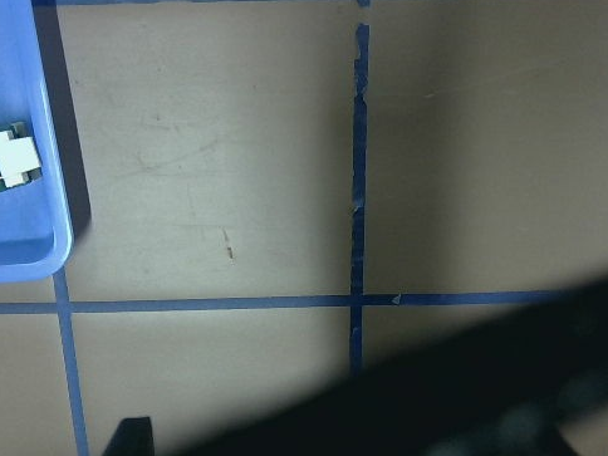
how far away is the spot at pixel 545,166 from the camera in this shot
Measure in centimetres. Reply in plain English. In camera coordinates, the spot at pixel 545,166 has a depth of 45.8 centimetres.
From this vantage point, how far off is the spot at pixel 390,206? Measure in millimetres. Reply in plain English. Relative to the camera, the spot at pixel 390,206 sits at a depth of 461 millimetres.
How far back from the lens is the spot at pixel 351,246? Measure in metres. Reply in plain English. The distance between the lens and the spot at pixel 351,246 is 0.470 metres.
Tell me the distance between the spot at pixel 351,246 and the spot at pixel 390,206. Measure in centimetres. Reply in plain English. Measured point to point, the spot at pixel 351,246 and the spot at pixel 390,206 are 4.5 centimetres apart.
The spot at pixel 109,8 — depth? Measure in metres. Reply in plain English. The estimated depth of the spot at pixel 109,8 from the camera is 0.407 metres.
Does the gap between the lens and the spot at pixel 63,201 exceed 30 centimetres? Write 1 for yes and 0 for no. 1
